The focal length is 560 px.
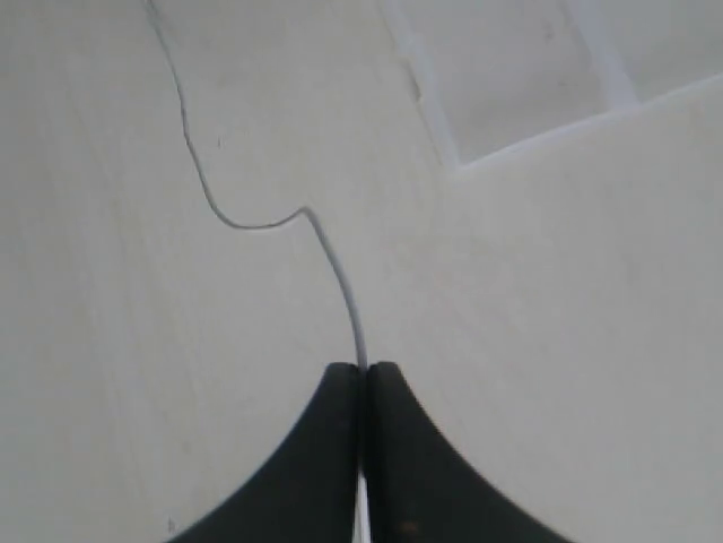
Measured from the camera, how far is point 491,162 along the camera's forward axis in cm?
26.9

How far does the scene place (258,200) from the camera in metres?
0.259

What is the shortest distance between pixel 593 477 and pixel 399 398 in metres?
0.200

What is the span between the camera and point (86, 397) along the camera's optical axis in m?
0.243

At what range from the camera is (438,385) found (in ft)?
0.834

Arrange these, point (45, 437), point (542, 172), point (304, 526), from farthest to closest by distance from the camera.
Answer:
point (542, 172), point (45, 437), point (304, 526)

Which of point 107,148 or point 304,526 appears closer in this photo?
point 304,526

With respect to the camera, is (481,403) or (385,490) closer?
(385,490)

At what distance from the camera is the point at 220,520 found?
64 mm

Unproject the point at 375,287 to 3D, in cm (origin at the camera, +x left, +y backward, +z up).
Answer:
(-0.7, -25.8, -1.8)

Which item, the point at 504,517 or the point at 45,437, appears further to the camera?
the point at 45,437

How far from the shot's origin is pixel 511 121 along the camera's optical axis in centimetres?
27.1

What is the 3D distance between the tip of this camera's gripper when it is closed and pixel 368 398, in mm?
21

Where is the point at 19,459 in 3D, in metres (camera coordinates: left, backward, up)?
(0.144, -0.238, -0.089)

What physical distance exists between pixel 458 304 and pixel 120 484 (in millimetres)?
167

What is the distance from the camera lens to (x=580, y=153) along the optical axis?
27.2 cm

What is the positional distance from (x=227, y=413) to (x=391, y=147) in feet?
0.468

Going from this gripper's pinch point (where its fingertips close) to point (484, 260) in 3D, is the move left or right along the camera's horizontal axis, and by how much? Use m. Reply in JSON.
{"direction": "right", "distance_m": 0.057}

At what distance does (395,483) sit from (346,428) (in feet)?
0.055

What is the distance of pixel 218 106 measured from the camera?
26.3 centimetres

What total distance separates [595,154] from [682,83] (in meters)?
0.059

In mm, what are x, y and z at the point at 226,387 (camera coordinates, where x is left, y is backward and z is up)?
(59, -247, -61)

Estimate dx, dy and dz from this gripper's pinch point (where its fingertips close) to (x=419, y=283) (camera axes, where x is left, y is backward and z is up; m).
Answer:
(-0.026, -0.139, 0.018)

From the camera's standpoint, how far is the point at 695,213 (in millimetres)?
273

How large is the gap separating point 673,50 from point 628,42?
0.077 ft

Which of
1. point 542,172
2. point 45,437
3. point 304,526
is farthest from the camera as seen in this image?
point 542,172

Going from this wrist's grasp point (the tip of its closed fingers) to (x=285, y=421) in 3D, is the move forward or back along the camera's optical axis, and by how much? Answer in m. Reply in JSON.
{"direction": "forward", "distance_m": 0.127}
